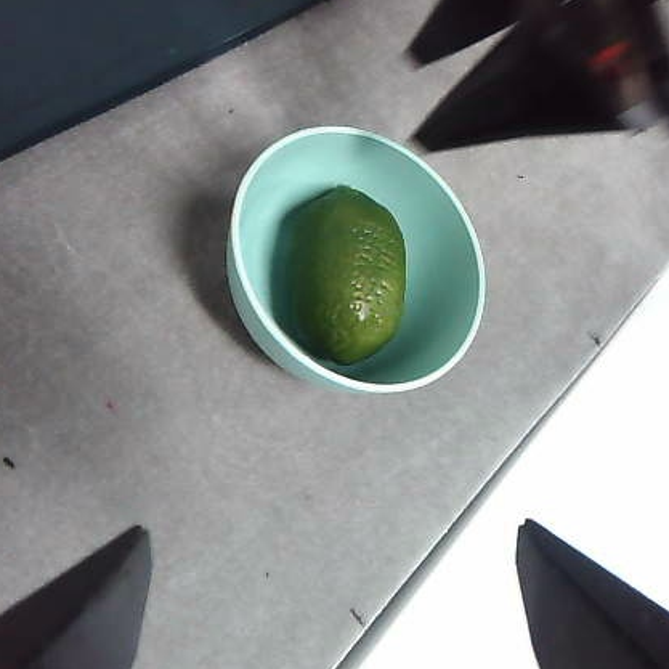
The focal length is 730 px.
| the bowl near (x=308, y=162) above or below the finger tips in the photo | above |
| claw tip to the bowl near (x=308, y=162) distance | 25 cm |
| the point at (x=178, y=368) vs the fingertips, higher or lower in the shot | higher |
